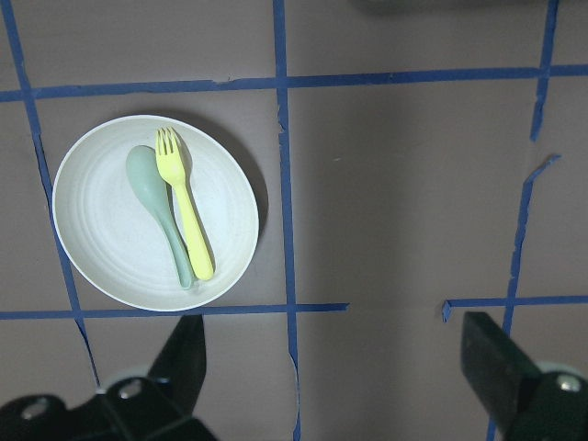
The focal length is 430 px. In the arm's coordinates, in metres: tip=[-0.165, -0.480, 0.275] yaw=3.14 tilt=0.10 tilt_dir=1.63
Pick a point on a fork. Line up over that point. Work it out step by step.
Fork: pixel (170, 165)
Where the gripper would land: (317, 172)
Offset right in the picture ≈ -0.137 m
Offset up in the picture ≈ 0.014 m
Picture right, in the arm's axes = (cos(yaw), sin(yaw)) = (cos(3.14), sin(3.14)) = (-1.000, 0.002)
Picture up, in the arm's axes = (-sin(yaw), cos(yaw)) = (-0.002, -1.000)
Move = offset right · picture right + offset up · picture up = -0.137 · (-1.000, 0.002) + 0.014 · (-0.002, -1.000) = (0.137, -0.014) m
New position = tip + move = (-0.165, -0.480) + (0.137, -0.014) = (-0.028, -0.494) m
Length of the move = √(0.137² + (-0.014)²) = 0.138 m
Lined up before moving (within 0.02 m)? 0.138 ≥ 0.02, so no
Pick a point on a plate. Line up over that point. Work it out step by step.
Plate: pixel (113, 241)
Where the gripper would land: (317, 172)
Offset right in the picture ≈ -0.211 m
Offset up in the picture ≈ -0.066 m
Picture right, in the arm's axes = (cos(yaw), sin(yaw)) = (cos(3.14), sin(3.14)) = (-1.000, 0.002)
Picture up, in the arm's axes = (-sin(yaw), cos(yaw)) = (-0.002, -1.000)
Move = offset right · picture right + offset up · picture up = -0.211 · (-1.000, 0.002) + (-0.066) · (-0.002, -1.000) = (0.211, 0.066) m
New position = tip + move = (-0.165, -0.480) + (0.211, 0.066) = (0.046, -0.414) m
Length of the move = √(0.211² + 0.066²) = 0.221 m
Lined up before moving (within 0.02 m)? 0.221 ≥ 0.02, so no
